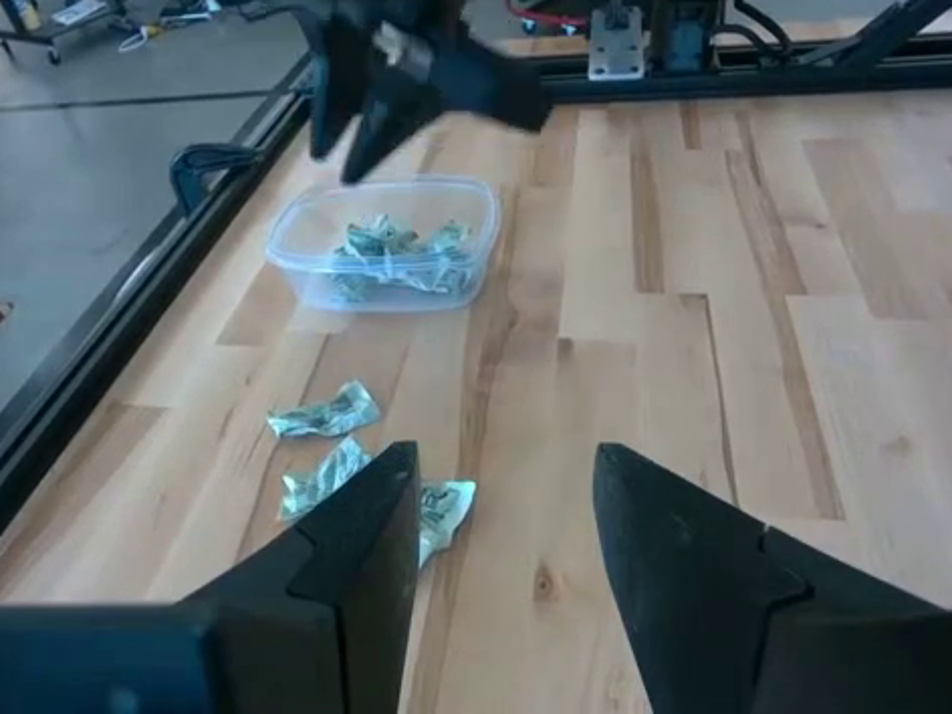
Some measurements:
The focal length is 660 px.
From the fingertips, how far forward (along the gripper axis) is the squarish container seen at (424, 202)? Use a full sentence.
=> To be level with the squarish container seen at (424, 202), the gripper must still advance 399 mm.
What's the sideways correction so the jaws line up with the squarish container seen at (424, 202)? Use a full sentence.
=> The left/right gap between the gripper fingers and the squarish container seen at (424, 202) measures 30 mm left.
